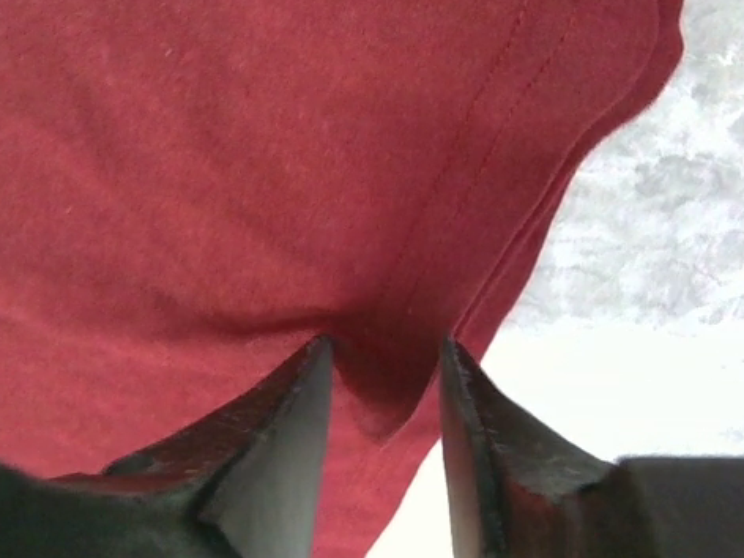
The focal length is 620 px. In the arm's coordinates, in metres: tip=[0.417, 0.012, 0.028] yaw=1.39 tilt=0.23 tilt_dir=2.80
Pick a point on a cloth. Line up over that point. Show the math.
Cloth: pixel (205, 134)
Where the gripper would land: (383, 326)
Error right in the image ≈ -0.034 m
Error up in the image ≈ 0.052 m
Image right, in the arm's axes = (cos(yaw), sin(yaw)) = (cos(1.39), sin(1.39)) = (0.180, 0.984)
Image up, in the arm's axes = (-sin(yaw), cos(yaw)) = (-0.984, 0.180)
Move = error right · image right + error up · image up = -0.034 · (0.180, 0.984) + 0.052 · (-0.984, 0.180) = (-0.057, -0.024) m
Target = tip + move = (0.417, 0.012) + (-0.057, -0.024) = (0.360, -0.012) m
Length of the move = √((-0.057)² + (-0.024)²) = 0.062 m
Already lined up (within 0.02 m)? 0.062 ≥ 0.02, so no
